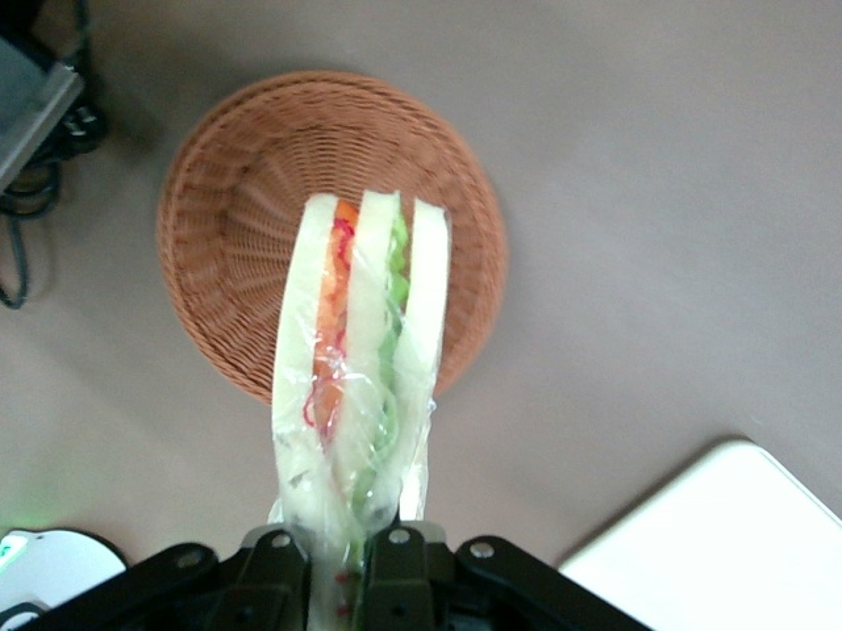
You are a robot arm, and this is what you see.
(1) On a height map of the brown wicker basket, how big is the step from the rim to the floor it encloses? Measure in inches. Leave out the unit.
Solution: 2
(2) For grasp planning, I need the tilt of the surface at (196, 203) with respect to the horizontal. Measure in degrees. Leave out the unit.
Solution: 58
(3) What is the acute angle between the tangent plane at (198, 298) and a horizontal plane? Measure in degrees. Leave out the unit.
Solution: 59
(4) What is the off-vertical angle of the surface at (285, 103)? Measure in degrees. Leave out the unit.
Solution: 28
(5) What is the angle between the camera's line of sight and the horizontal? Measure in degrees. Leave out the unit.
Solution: 71
